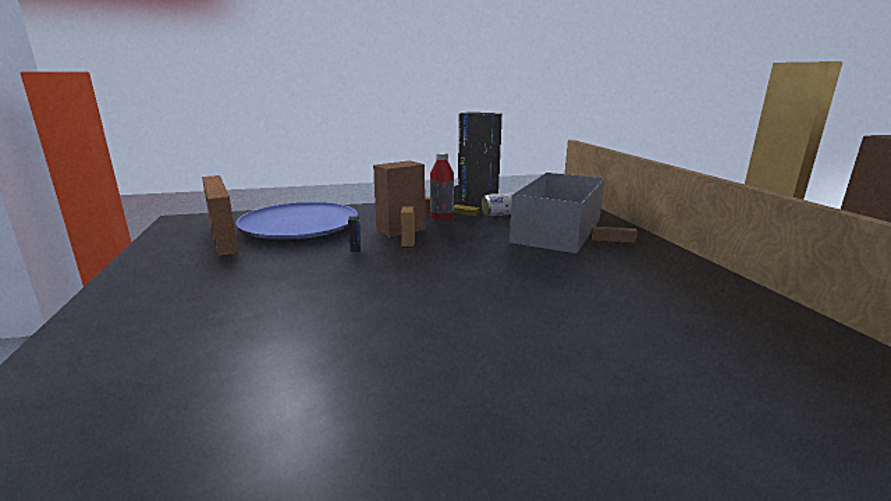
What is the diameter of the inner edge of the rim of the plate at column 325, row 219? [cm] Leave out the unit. 25
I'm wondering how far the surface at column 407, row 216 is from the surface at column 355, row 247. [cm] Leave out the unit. 12
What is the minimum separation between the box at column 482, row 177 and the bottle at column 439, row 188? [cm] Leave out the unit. 8
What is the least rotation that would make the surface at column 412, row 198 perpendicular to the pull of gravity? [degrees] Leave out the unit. 90
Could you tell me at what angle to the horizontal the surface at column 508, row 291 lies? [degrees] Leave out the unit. 0
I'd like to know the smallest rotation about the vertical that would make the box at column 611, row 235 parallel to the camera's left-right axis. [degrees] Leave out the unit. 9
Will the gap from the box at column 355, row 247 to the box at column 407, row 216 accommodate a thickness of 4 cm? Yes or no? yes
